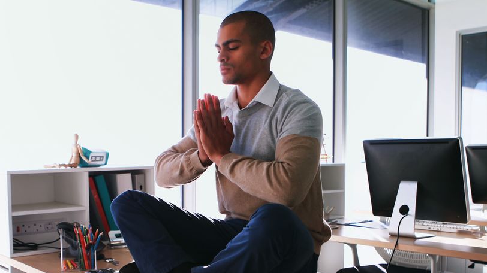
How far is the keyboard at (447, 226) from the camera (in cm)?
292.6
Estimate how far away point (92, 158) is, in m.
2.584
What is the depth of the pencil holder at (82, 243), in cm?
200.0
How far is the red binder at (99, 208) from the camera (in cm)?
255.5
